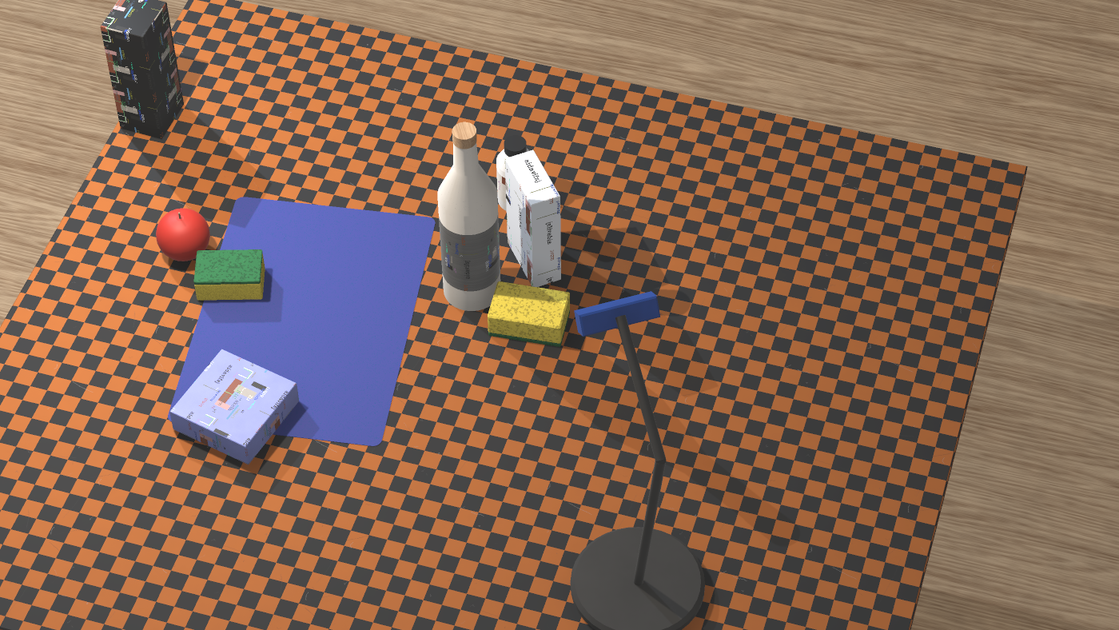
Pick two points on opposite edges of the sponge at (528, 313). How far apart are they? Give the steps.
True span: about 7.3 cm
Endpoints: (524, 341), (533, 286)
Apparent span = sqrt((533 - 524)^2 + (341 - 286)^2) = 56 px
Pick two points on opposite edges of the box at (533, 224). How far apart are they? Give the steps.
True span: about 18.6 cm
Endpoints: (531, 150), (535, 286)
Apparent span = sqrt((535 - 531)^2 + (286 - 150)^2) = 136 px
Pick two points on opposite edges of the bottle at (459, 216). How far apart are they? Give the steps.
True span: about 7.5 cm
Endpoints: (438, 218), (497, 214)
Apparent span = sqrt((497 - 438)^2 + (218 - 214)^2) = 59 px
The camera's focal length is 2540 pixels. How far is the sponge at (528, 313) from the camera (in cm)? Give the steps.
Distance from the camera = focal length * true span / apparent span = 2540 * 7.3 / 56 = 331.1 cm
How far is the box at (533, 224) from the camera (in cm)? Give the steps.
Distance from the camera = focal length * true span / apparent span = 2540 * 18.6 / 136 = 347.4 cm
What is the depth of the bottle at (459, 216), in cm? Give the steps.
Distance from the camera = focal length * true span / apparent span = 2540 * 7.5 / 59 = 322.9 cm
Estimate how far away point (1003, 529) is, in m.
4.070
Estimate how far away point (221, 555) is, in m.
3.094
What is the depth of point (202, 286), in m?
3.330
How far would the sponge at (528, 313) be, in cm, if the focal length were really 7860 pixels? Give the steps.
Distance from the camera = focal length * true span / apparent span = 7860 * 7.3 / 56 = 1024.6 cm
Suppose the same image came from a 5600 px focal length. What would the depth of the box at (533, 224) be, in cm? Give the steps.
Distance from the camera = focal length * true span / apparent span = 5600 * 18.6 / 136 = 765.9 cm
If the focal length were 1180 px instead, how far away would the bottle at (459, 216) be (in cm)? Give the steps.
Distance from the camera = focal length * true span / apparent span = 1180 * 7.5 / 59 = 150.0 cm
